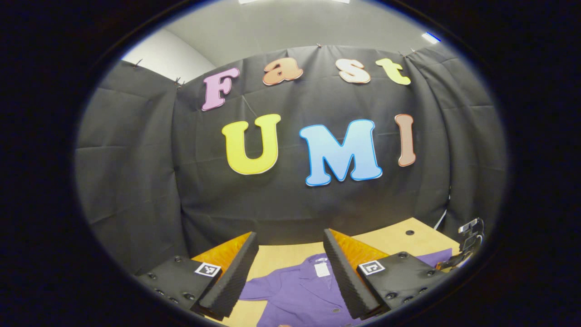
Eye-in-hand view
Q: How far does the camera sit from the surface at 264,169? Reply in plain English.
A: Estimated at 81.0 centimeters.
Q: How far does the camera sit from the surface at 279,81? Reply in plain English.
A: Estimated at 84.7 centimeters.
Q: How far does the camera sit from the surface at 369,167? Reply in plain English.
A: Estimated at 70.5 centimeters.
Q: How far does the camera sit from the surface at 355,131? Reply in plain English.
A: Estimated at 70.0 centimeters.
